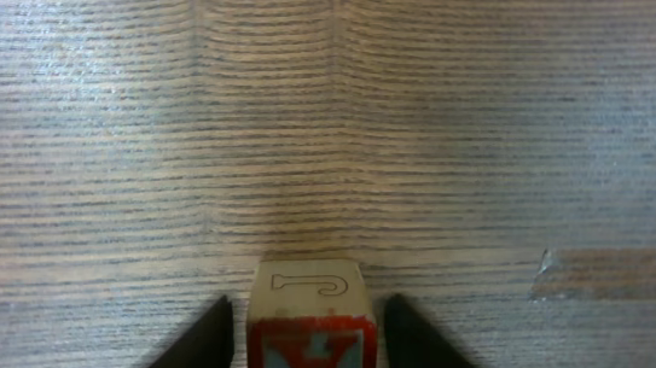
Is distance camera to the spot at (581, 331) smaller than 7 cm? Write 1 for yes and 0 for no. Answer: 0
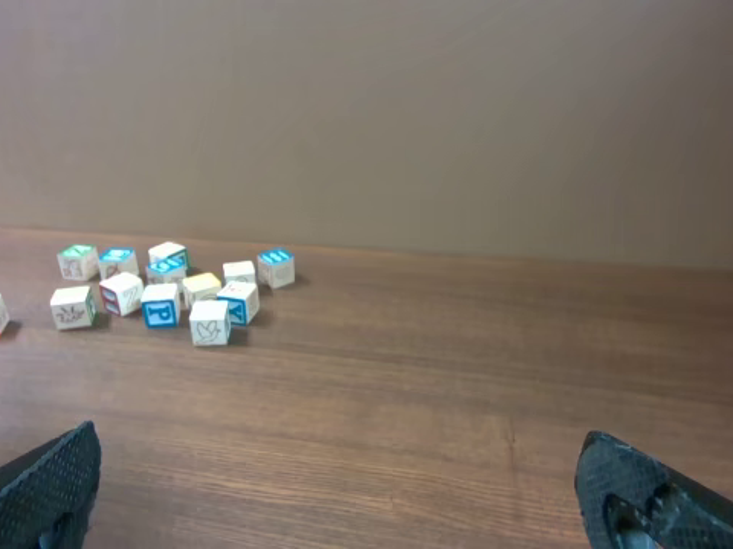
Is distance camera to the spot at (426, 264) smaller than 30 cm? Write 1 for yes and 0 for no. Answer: 0
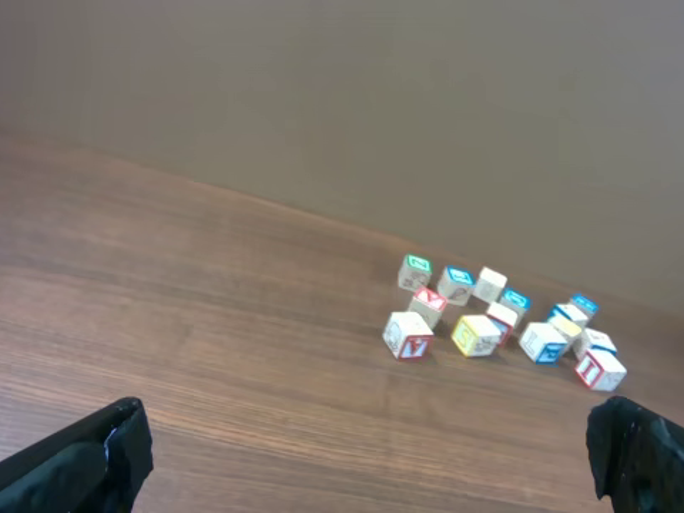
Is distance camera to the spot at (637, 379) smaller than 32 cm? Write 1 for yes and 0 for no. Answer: 0
